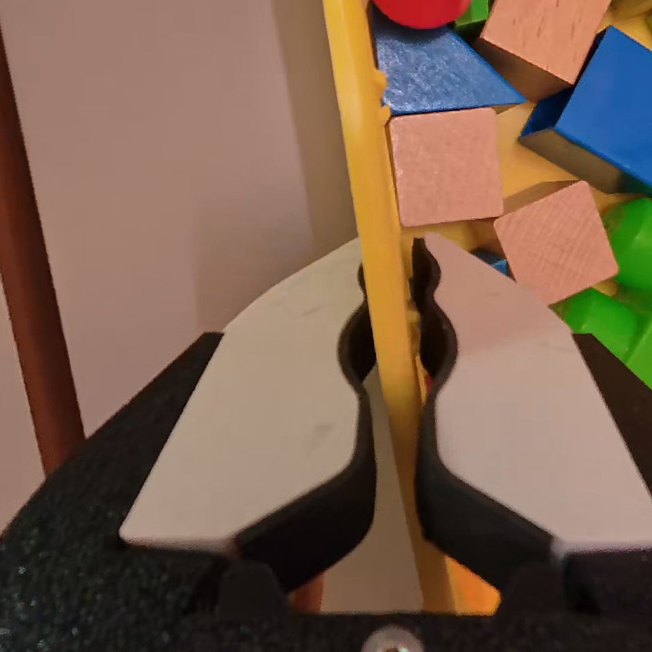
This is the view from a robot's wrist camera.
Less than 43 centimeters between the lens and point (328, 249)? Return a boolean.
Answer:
True
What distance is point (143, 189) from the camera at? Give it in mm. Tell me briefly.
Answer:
Point (143, 189) lies at roughly 184 millimeters from the camera.
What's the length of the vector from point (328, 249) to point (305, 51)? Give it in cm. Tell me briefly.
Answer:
A straight line from point (328, 249) to point (305, 51) would be 6.4 centimeters long.
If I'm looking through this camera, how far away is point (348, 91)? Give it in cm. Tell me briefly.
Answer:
In camera coordinates, point (348, 91) has a depth of 9.0 centimeters.
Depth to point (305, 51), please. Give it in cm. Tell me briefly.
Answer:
The estimated depth of point (305, 51) from the camera is 17.1 centimeters.
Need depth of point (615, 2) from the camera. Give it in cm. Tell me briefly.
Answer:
The estimated depth of point (615, 2) from the camera is 15.3 centimeters.
